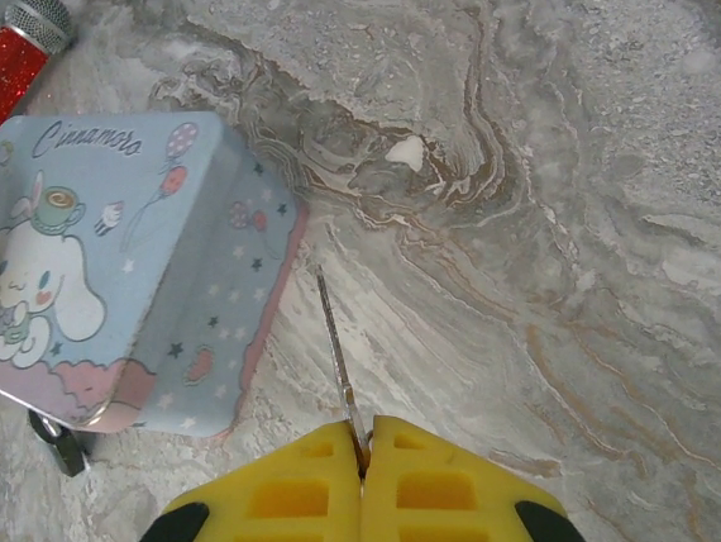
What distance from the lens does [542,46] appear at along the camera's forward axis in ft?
0.771

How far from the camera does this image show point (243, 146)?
19.7 cm

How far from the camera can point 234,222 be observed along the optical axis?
19.9 cm

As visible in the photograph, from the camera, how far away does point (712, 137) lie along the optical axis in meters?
0.188

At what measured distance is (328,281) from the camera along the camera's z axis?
23.5 centimetres

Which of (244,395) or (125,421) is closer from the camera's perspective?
(125,421)

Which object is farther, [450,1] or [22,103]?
[22,103]

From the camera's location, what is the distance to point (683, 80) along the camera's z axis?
201 millimetres

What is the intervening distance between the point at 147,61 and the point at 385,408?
1.082ft

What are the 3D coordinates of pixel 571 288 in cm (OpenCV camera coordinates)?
(8.1, 0.7, 19.0)

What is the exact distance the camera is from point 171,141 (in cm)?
19.0

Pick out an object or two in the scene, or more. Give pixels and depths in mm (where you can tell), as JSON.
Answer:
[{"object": "thin metal key", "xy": [335, 343]}, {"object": "padlock", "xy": [61, 445], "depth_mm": 245}]

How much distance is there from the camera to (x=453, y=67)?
0.827 feet

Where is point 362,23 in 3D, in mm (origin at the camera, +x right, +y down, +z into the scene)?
(1, -149, 293)

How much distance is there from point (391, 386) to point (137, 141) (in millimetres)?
144

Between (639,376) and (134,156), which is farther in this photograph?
(134,156)

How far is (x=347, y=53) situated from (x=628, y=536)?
0.871 feet

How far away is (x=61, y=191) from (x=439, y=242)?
0.536ft
